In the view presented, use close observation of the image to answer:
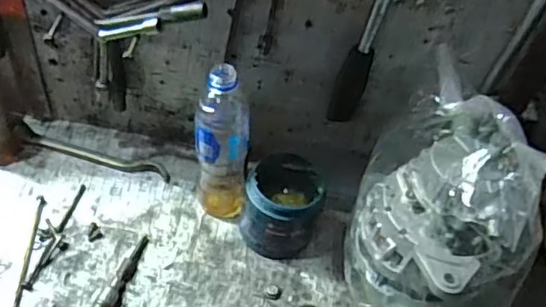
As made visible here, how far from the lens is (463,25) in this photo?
0.644m

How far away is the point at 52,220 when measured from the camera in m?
0.697

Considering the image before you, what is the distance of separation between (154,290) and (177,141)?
9.61 inches

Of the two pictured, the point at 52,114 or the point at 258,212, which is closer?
the point at 258,212

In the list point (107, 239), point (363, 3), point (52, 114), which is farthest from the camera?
point (52, 114)

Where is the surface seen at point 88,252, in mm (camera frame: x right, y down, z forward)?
(-228, 122, 680)

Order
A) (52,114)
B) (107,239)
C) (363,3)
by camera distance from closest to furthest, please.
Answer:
1. (363,3)
2. (107,239)
3. (52,114)

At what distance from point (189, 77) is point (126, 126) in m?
0.148

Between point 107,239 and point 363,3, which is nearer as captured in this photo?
point 363,3

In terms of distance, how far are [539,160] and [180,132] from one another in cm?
47.0

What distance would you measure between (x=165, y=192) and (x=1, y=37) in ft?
0.951

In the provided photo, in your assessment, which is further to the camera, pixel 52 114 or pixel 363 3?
pixel 52 114

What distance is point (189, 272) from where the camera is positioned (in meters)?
0.689

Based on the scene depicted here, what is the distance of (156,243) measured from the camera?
0.706 m

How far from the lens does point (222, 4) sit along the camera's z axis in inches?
25.40

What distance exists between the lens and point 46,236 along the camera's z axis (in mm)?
684

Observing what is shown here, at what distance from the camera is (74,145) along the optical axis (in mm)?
792

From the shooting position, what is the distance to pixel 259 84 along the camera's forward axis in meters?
0.731

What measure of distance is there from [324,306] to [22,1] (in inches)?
20.06

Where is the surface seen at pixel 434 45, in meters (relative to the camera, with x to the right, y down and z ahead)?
(0.166, -0.114, 0.659)

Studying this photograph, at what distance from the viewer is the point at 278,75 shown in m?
0.715

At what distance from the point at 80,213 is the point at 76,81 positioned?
0.594 ft

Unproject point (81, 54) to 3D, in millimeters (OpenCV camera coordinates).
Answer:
(-249, -128, 725)
